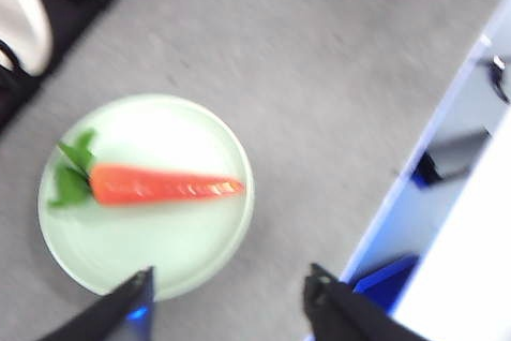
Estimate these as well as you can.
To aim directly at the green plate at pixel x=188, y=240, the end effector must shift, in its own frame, down.
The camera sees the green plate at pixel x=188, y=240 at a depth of 46.3 cm.
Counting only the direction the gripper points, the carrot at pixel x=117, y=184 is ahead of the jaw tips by 30.9 cm.
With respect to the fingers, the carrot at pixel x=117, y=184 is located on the left.
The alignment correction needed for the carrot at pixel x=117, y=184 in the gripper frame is 10.6 cm to the left and 8.8 cm down.
